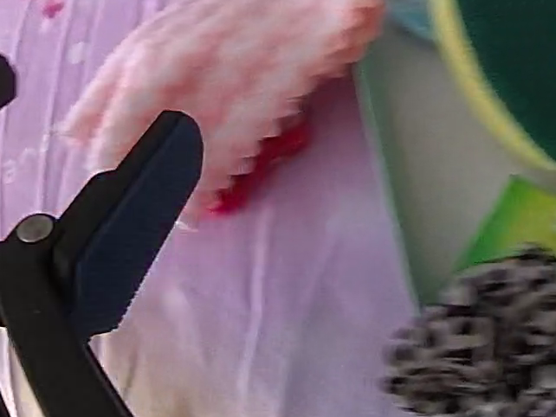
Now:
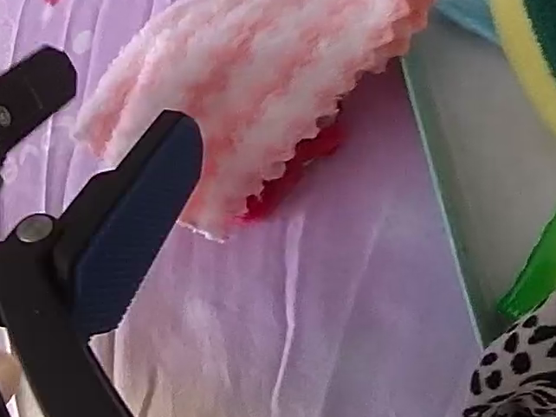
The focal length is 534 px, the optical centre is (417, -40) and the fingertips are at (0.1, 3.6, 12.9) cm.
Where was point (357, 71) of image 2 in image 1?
[313, 75]
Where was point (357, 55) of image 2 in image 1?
[312, 61]
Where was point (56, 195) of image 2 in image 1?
[52, 194]
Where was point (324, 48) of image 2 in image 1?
[282, 54]
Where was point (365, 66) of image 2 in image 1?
[320, 71]
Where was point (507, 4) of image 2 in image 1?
[446, 14]
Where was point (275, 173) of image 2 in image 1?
[241, 168]
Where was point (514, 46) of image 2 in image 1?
[452, 53]
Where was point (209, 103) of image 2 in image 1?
[182, 105]
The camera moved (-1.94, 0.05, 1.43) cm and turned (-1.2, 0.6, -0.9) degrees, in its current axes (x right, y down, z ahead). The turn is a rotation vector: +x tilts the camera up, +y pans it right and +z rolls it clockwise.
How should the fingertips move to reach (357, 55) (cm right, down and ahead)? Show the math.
Match in image 1: (312, 61)
Lens distortion: small
Corrected for the turn = (312, 61) rotated by (1.2, -0.6, 0.9) degrees = (305, 48)
Shift in x = 305 - 357 = -52 px
Pixels from centre = 305 - 417 = -112 px
Depth = (focal length * move right - pixels from centre * move ahead) / shift = (534 * (-1.94) - (-112) * 1.43) / (-52) = (-1035.96 - (-160.16)) / (-52) = -875.8 / (-52) = 16.8 cm
Right of the camera = (x - centre x) * depth / focal length = (357 - 417) * 16.8 / 534 = -1.9 cm
Down from the camera = (y - centre y) * depth / focal length = (55 - (-40)) * 16.8 / 534 = 3.0 cm
From the fingertips = (right, down, depth) - fingertips = (-1.9, 3.0, 16.8) - (0.1, 3.6, 12.9) = (-2.0, -0.6, 3.9) cm
Would closing now pinch that exact spot? no
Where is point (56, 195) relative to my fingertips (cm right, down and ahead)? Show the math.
Match in image 1: (52, 194)
Lens distortion: too large to triangulate
Depth: about 18.1 cm
Right of the camera: about -16.1 cm
Down from the camera: about 10.5 cm
From the fingertips = (right, down, depth) - fingertips = (-16.1, 10.5, 18.1) - (0.1, 3.6, 12.9) = (-16.2, 6.9, 5.2) cm
Would closing now pinch that exact spot? no
